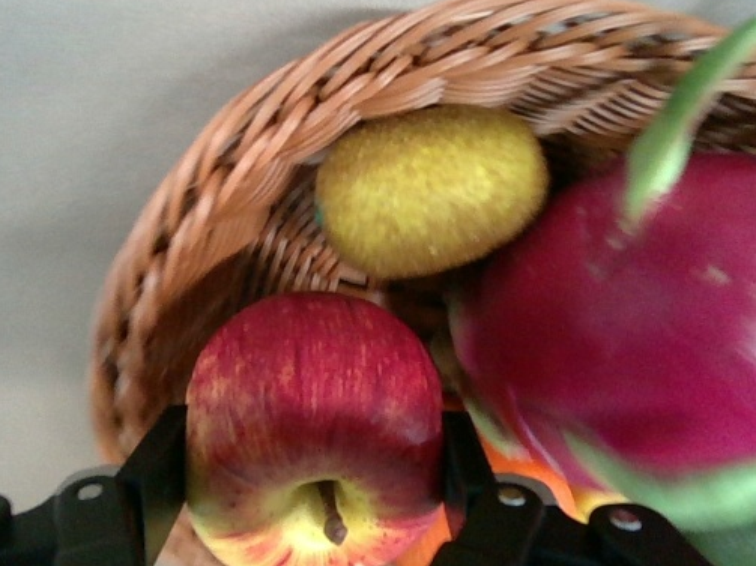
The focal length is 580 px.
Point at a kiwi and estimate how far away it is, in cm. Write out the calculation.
Pixel: (432, 189)
Edge pixels: (315, 216), (548, 167)
Span in the image = √((548 − 315)² + (216 − 167)²) = 238 px
True span ≈ 6.7 cm
Distance from the camera = focal length × true span ÷ span in the image = 580 × 6.7 ÷ 238 = 16.3 cm
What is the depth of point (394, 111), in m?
0.15
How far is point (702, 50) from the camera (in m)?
0.15
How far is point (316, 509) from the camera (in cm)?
14.3
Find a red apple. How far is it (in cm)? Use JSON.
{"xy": [311, 425], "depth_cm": 13.0}
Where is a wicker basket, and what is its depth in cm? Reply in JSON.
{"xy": [317, 93], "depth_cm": 14.0}
